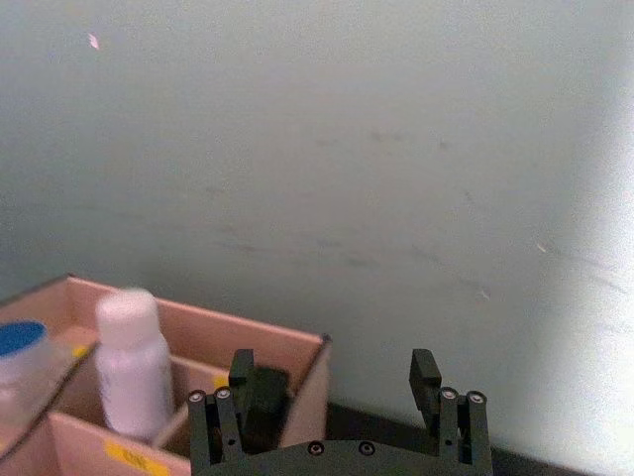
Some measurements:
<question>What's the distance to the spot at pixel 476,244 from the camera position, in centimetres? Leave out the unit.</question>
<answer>34.4</answer>
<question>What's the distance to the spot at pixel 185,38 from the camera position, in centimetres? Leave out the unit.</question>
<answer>36.6</answer>
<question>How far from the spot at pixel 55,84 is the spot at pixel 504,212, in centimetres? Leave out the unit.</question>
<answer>48.4</answer>
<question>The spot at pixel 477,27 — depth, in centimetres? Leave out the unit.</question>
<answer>29.3</answer>
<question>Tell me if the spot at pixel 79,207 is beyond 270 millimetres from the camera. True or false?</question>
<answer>true</answer>
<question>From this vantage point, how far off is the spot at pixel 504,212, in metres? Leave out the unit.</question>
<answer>0.329</answer>
